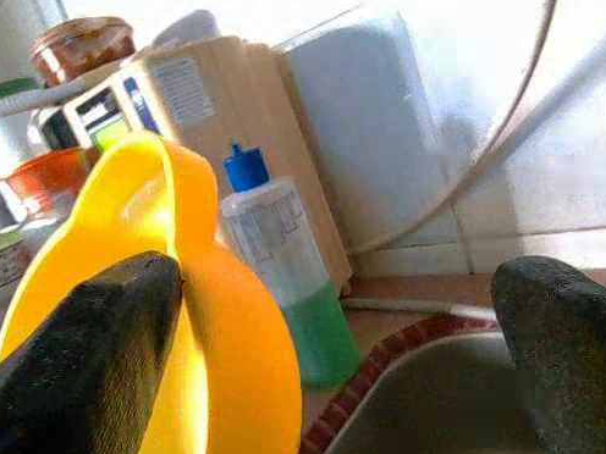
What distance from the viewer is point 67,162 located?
411 millimetres

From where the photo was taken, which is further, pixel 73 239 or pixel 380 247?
pixel 380 247

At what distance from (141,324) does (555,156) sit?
0.393 metres

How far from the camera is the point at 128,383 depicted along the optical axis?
71mm

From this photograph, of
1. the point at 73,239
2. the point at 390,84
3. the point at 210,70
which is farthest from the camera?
the point at 390,84

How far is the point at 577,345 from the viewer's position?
0.072 metres

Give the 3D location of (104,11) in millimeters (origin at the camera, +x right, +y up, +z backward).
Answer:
(-258, 279, -646)

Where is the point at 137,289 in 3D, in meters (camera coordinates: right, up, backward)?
(-0.027, -0.010, -0.080)

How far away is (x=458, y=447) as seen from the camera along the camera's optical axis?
0.423m

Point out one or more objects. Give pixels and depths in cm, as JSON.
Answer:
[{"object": "bowl", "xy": [227, 387], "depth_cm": 9.9}]

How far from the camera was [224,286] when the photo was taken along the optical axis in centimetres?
11.3

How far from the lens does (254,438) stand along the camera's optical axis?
0.101 meters

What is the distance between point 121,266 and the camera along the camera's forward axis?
91 mm

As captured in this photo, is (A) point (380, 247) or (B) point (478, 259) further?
(A) point (380, 247)

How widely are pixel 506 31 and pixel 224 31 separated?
0.294m

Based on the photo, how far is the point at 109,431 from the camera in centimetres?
6.4

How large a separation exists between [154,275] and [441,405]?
384mm

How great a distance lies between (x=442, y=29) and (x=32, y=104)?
38.0 cm
